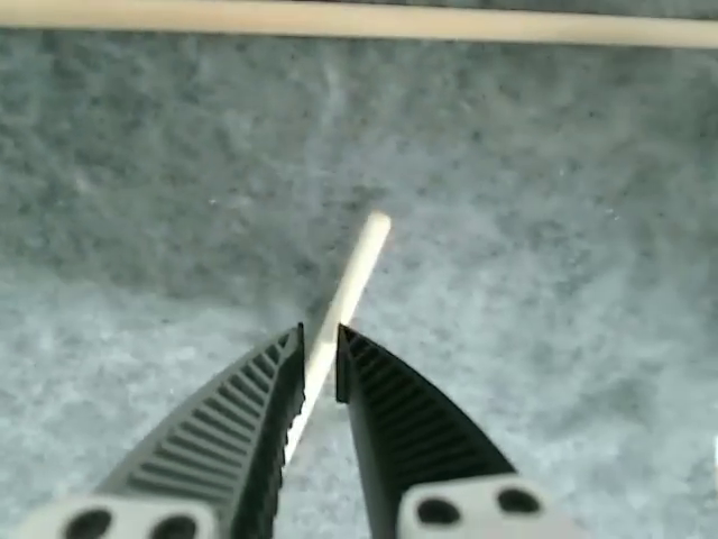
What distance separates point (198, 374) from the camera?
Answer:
7.0 in
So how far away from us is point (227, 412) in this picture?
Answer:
3.8 in
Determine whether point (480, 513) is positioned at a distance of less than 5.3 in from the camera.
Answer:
Yes
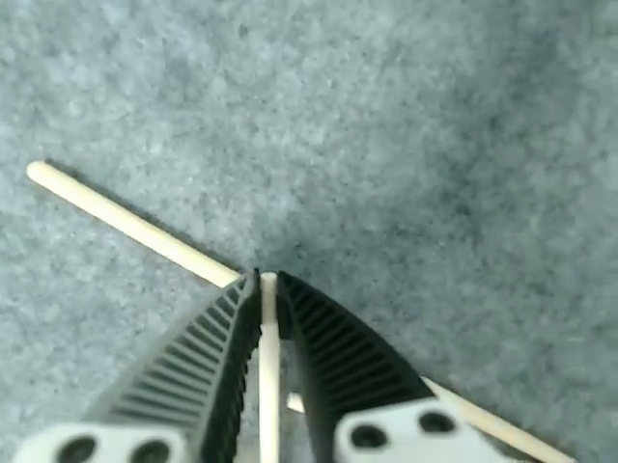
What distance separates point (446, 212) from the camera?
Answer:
5.0 in
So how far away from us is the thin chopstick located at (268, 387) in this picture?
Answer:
5.1 in
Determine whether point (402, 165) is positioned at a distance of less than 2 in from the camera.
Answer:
No
